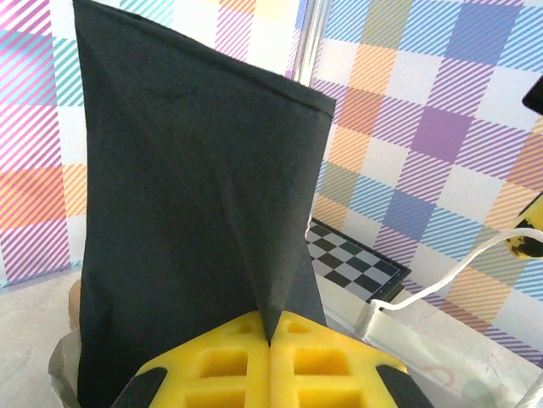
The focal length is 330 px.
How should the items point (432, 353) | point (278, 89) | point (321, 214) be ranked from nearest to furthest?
1. point (278, 89)
2. point (432, 353)
3. point (321, 214)

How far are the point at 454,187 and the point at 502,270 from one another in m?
0.174

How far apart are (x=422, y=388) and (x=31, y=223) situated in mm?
547

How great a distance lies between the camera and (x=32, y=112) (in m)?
0.440

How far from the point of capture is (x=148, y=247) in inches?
4.44

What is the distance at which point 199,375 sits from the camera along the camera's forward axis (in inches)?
2.61

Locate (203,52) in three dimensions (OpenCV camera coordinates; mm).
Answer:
(-13, -32, 69)

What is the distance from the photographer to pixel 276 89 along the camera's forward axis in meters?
0.061

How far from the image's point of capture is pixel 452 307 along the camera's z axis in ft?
2.221

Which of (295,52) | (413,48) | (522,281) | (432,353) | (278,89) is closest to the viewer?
(278,89)

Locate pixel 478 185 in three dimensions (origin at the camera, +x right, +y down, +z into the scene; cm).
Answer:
(39.1, -3.6, 60.9)

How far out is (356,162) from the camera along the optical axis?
2.497ft

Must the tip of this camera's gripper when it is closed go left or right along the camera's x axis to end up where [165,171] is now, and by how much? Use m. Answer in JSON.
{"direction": "left", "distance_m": 0.029}

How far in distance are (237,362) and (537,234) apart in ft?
0.723

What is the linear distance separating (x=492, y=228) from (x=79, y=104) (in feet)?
2.370

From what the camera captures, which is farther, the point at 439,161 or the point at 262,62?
the point at 262,62

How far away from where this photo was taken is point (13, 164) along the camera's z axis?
17.61 inches

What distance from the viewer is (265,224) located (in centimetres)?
6.8

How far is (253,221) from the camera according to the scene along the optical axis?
7.0 cm

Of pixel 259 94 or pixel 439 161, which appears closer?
pixel 259 94

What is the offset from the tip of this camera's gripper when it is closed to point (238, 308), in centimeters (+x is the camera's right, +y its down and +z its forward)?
(-0.9, -0.6, 0.1)

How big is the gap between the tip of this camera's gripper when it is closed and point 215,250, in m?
0.027

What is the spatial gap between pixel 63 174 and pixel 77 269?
0.529ft

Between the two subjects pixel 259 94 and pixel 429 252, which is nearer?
pixel 259 94

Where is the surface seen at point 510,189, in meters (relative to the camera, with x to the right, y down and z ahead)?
(0.427, -0.026, 0.578)

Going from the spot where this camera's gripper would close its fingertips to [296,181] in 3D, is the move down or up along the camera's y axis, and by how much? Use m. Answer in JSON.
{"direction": "up", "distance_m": 0.040}

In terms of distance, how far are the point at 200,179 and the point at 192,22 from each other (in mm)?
566
